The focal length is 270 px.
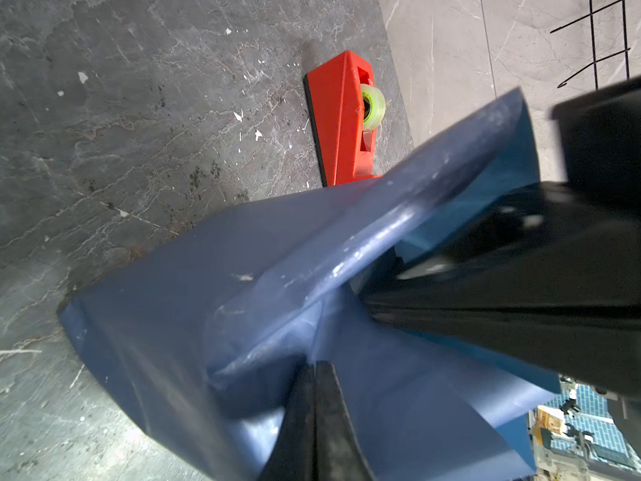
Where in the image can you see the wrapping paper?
(203, 292)

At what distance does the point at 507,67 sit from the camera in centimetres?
57.0

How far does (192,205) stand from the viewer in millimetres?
202

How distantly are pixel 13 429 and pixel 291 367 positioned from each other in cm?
14.7

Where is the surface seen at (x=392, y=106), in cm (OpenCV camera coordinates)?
(15.6, -27.2, 57.7)

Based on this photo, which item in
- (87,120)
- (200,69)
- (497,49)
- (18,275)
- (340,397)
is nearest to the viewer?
(340,397)

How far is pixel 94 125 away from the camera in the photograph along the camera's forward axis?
15.7 cm

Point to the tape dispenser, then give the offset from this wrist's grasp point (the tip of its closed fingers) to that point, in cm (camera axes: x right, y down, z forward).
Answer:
(341, 124), offset (2.6, -17.4, 21.3)

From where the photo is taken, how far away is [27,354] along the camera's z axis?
0.130 meters

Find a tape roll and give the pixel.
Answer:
[372, 104]

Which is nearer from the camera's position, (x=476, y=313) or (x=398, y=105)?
(x=476, y=313)

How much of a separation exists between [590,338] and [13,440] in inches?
8.86

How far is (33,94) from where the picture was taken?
137 mm

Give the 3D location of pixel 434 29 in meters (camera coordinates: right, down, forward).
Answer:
(0.259, -0.448, 0.599)

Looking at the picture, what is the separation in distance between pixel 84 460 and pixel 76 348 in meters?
0.057

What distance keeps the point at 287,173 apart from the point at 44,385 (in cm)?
23.0

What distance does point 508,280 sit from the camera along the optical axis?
74 millimetres

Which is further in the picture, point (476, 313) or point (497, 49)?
point (497, 49)

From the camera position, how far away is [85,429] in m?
0.145

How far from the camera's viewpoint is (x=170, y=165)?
191mm
